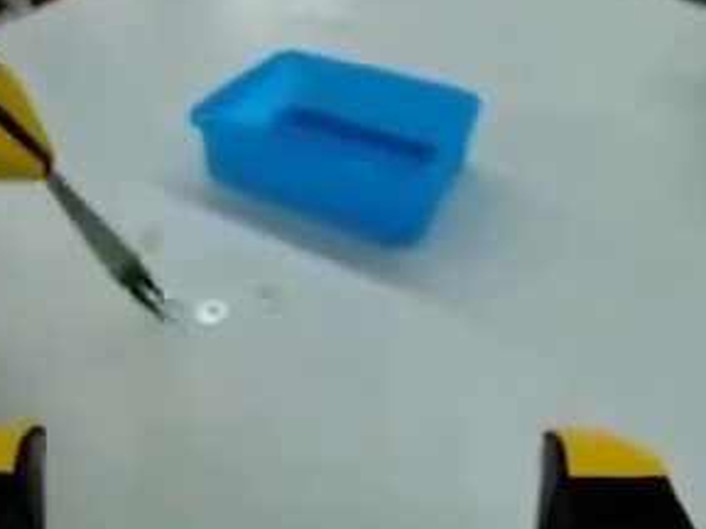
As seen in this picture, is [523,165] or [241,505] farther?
[523,165]

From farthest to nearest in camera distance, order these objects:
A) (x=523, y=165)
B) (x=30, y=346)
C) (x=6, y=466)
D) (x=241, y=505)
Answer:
(x=523, y=165), (x=30, y=346), (x=241, y=505), (x=6, y=466)

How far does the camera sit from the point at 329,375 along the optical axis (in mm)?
256

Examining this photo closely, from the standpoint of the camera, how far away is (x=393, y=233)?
1.029 feet

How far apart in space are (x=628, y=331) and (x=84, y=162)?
1.340 ft

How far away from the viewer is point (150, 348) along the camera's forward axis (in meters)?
0.26

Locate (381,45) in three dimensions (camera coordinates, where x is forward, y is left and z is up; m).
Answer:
(0.531, -0.035, 0.237)

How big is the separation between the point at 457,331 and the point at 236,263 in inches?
5.27

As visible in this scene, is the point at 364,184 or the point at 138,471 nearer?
the point at 138,471

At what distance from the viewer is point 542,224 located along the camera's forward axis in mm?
338

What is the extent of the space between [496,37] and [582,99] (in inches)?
6.05

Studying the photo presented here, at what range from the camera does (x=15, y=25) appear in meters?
0.63

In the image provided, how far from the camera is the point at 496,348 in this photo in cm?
26.8

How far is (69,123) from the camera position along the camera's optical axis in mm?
415

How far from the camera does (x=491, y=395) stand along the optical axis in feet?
0.82

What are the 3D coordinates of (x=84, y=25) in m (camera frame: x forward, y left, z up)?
(0.599, 0.373, 0.327)

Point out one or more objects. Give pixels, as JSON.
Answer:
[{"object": "tweezers", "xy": [109, 248]}]

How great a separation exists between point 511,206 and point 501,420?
6.37 inches
